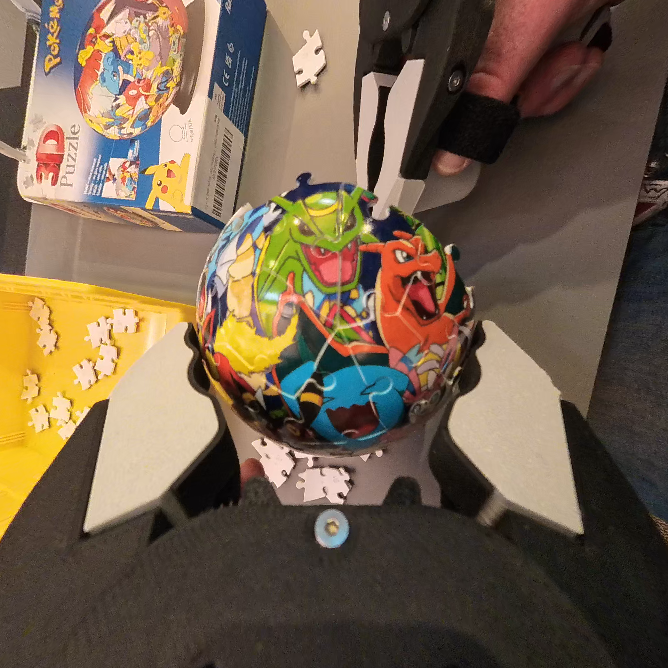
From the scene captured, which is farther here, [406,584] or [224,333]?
[224,333]

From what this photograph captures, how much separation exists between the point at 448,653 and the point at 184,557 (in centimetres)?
4.1

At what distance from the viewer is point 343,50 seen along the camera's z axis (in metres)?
0.218

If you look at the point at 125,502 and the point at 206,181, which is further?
the point at 206,181

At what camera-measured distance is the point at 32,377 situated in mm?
329

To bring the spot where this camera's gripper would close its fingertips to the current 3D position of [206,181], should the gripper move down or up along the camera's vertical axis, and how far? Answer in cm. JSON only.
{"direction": "up", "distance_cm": 10.6}

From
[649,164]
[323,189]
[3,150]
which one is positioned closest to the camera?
[323,189]

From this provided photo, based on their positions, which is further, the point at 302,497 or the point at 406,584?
the point at 302,497

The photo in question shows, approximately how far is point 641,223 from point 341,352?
11.66 inches

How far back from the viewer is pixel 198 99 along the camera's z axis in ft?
0.662

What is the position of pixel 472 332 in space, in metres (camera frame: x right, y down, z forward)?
(0.050, 0.000, 0.101)

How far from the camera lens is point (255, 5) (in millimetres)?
224

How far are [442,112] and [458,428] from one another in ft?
0.393

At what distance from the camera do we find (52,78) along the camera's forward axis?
9.53 inches

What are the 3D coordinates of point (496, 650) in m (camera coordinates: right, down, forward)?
(0.022, 0.042, 0.037)

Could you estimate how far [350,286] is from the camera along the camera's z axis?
0.253 feet

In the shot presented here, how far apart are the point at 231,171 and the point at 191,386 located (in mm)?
220

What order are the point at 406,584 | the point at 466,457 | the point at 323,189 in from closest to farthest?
the point at 406,584 < the point at 466,457 < the point at 323,189

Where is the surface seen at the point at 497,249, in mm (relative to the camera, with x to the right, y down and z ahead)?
(109, -56, 186)

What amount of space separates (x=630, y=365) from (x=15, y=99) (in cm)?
69.3

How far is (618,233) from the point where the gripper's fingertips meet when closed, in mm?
177

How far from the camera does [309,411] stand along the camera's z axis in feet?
0.277

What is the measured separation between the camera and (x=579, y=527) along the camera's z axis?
5.2 centimetres

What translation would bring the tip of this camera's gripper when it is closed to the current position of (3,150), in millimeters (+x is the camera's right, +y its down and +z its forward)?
(-332, -174, 138)

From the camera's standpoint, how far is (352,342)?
78 millimetres

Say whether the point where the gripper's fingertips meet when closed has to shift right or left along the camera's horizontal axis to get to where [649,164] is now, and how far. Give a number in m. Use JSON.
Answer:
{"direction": "right", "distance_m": 0.198}

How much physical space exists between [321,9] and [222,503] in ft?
1.166
